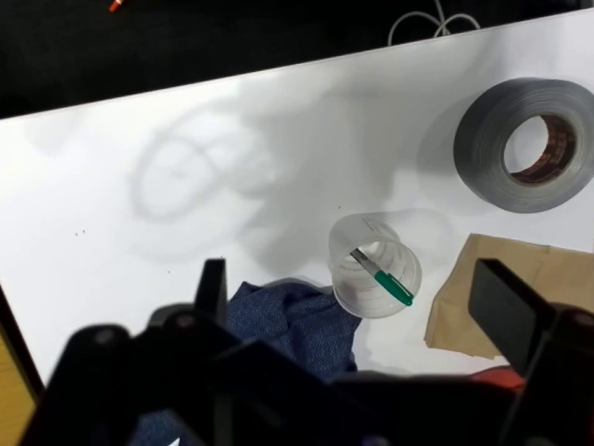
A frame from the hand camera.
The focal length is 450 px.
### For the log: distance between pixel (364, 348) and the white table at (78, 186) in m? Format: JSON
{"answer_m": 0.430}

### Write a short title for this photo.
Gripper above a cluttered white table

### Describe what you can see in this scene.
A white tabletop holds a clear plastic cup with a green-capped marker in it, a roll of grey tape, a piece of brown paper or card and some dark blue fabric. Black gripper parts cover much of the bottom edge, and shadows fall across the table. Beyond the table's far edge it is dark, with a pale cable visible.

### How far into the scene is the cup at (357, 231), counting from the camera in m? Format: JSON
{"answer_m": 0.490}

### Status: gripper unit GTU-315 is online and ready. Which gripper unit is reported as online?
GTU-315

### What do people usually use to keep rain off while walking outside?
An umbrella

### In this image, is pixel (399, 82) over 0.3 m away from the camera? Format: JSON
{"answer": true}

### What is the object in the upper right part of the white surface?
A roll of grey tape

